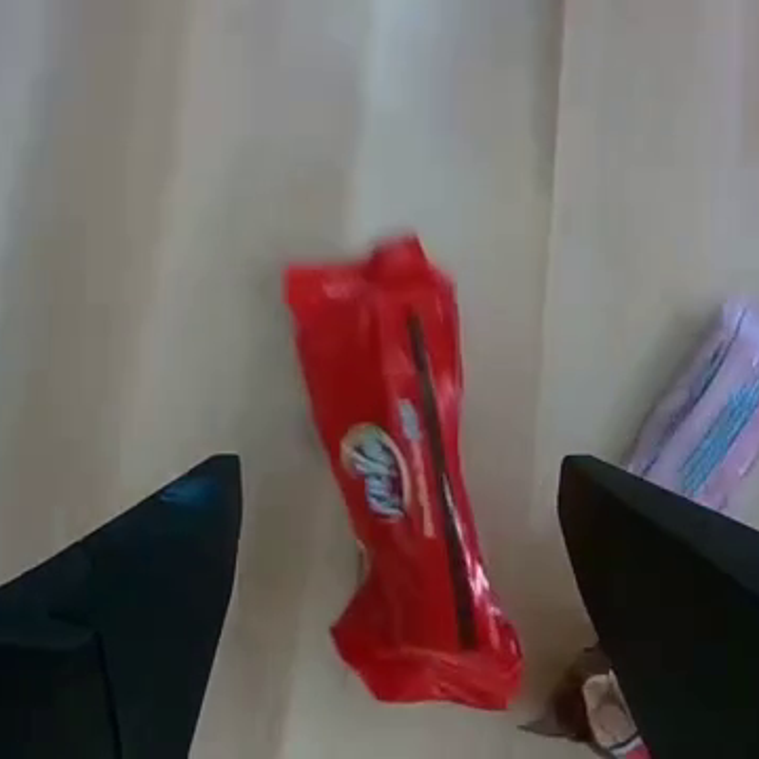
How far from the camera would you say the red candy @ [407, 500] is?
Answer:
The camera is 12.2 cm from the red candy @ [407, 500].
Please estimate how far the pale purple candy @ [728, 401] lies ahead of the gripper tips along its pointing axis.
Answer:
Roughly 3.3 cm ahead of the tips.
Gripper-to-red candy @ [407, 500] alignment offset, please.
Answer:
Just 0.1 cm left and 0.7 cm down.
How far vertically does the pale purple candy @ [728, 401] sit from the gripper's forward line, in the gripper's own frame?
Answer:
Offset is 0.3 cm up.
Does the pale purple candy @ [728, 401] appear on the left or right relative to the tool tip?
Answer:
Looks like right.
